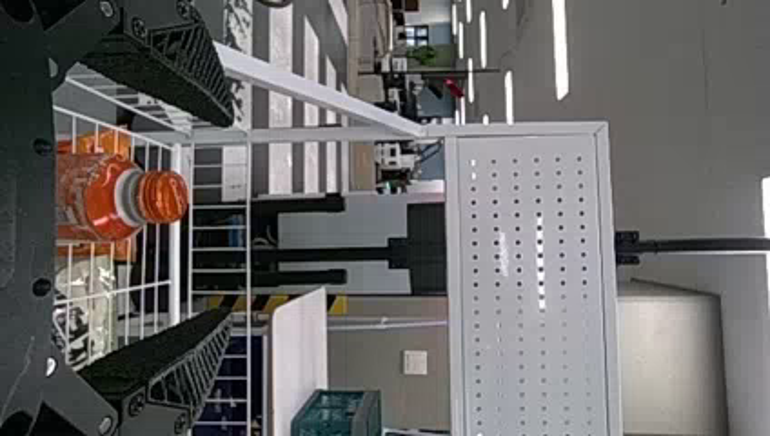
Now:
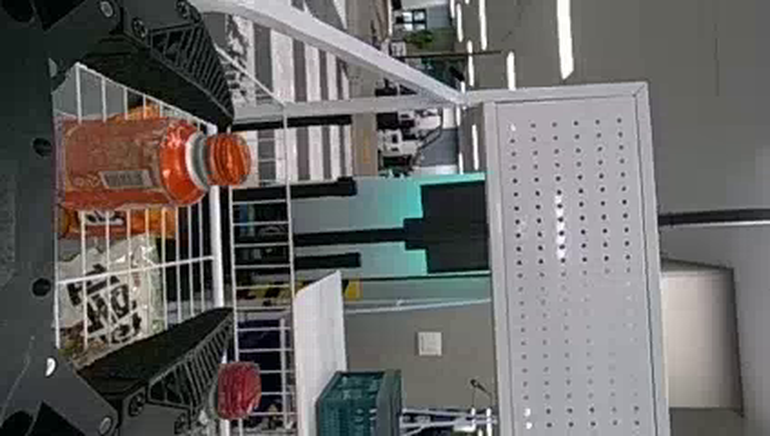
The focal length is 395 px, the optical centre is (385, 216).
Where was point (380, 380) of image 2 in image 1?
[359, 400]
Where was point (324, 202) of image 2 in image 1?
[312, 218]
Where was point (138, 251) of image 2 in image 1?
[96, 273]
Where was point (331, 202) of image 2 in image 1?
[319, 218]
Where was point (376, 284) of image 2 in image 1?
[363, 300]
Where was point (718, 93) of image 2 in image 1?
[706, 121]
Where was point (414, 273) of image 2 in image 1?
[402, 290]
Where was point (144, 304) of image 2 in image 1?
[98, 326]
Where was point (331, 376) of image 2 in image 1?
[310, 395]
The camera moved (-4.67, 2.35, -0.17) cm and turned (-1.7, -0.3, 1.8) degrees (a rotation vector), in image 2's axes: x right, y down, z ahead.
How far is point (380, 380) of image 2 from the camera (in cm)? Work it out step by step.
In image 1: (359, 400)
Lens distortion: small
Without the rotation = (359, 400) rotated by (1.7, 0.3, -1.8) degrees = (367, 387)
Parallax in x = 367 - 380 = -13 px
Pixels from centre = 367 - 385 = -18 px
Depth = (focal length * move right - pixels from centre * move ahead) / parallax = (395 * (-4.67) - (-18) * (-0.17)) / (-13) = (-1844.65 - 3.06) / (-13) = -1847.71 / (-13) = 142.1 cm
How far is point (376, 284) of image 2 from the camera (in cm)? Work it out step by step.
In image 1: (363, 300)
Lens distortion: small
Without the rotation = (363, 300) rotated by (1.7, 0.3, -1.8) degrees = (368, 288)
Parallax in x = 368 - 376 = -8 px, too small to triangulate
Estimated depth ~ 215.2 cm
